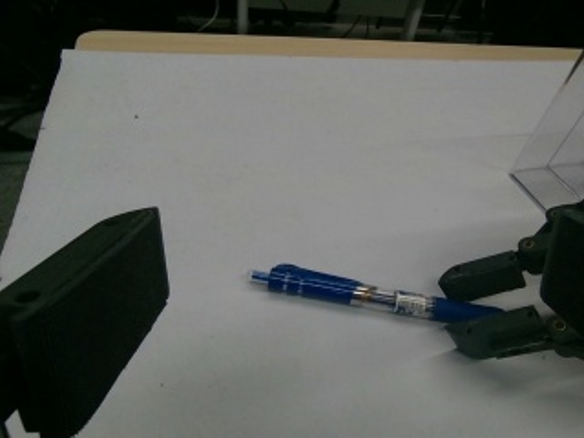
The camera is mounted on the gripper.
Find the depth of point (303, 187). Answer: About 271 mm.
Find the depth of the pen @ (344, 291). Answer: About 207 mm.
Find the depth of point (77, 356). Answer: About 68 mm.
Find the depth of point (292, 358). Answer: About 186 mm.
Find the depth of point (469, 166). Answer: About 306 mm.
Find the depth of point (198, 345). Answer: About 187 mm.
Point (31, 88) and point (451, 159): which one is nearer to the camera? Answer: Point (451, 159).
